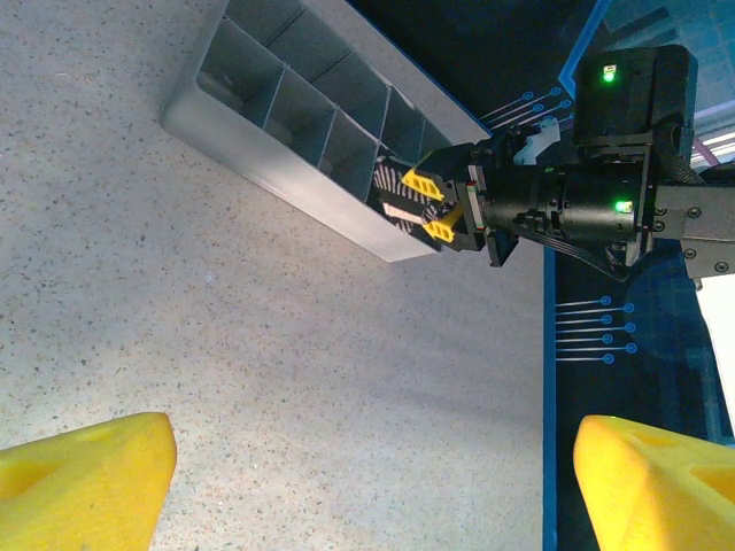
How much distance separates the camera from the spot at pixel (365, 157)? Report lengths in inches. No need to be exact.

19 inches

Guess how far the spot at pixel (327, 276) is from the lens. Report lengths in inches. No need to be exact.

20 inches

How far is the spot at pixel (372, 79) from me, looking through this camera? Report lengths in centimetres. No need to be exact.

48 centimetres

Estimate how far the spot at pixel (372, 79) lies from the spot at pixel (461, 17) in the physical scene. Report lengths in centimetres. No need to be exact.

24 centimetres

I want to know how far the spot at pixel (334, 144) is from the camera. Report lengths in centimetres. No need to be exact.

47 centimetres

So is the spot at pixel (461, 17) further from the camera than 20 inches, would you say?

Yes

